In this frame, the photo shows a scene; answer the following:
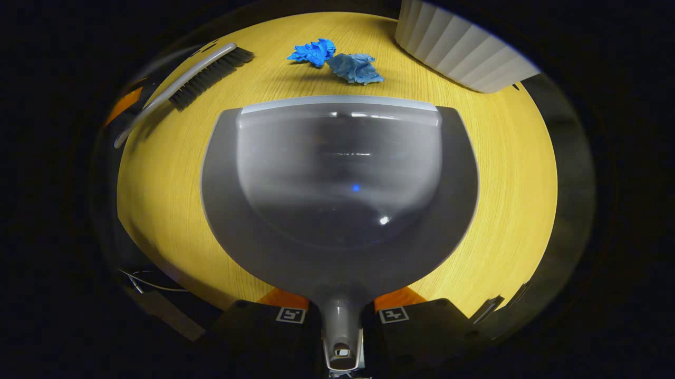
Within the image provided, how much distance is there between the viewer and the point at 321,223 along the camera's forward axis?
132mm

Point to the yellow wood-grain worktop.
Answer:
(516, 173)

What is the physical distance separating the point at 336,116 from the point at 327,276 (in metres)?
0.142

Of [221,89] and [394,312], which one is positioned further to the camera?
[221,89]

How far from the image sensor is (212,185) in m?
0.103

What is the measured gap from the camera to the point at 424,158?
12.9 cm

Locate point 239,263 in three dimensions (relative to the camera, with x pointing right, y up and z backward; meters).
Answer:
(-0.065, -0.052, -0.088)

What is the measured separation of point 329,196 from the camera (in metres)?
0.131

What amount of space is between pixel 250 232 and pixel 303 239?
4.4cm

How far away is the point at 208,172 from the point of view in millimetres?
99

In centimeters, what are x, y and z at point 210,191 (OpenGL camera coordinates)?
(-9.5, 0.2, -9.8)

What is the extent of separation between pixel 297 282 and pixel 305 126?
136 millimetres

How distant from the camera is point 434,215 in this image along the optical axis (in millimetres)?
119

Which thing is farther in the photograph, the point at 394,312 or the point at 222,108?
the point at 222,108

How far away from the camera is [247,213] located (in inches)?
5.00

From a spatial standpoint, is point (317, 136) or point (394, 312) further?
point (317, 136)

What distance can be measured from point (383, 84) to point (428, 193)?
128mm

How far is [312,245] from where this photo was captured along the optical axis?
0.132 meters

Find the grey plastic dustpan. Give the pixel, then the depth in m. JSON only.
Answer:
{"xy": [337, 179], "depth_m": 0.130}
